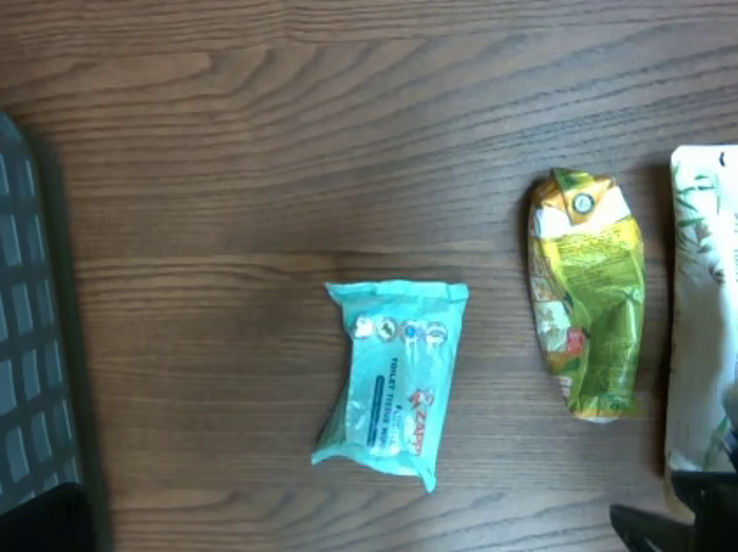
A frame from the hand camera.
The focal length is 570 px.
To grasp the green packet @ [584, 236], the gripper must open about 6.2 cm.
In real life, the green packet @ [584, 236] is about 13.0 cm long.
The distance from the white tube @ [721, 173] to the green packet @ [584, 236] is 7.9 cm.
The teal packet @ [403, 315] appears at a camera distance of 34.1 cm.
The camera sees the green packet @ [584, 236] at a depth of 29.2 cm.
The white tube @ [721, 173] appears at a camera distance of 29.3 cm.
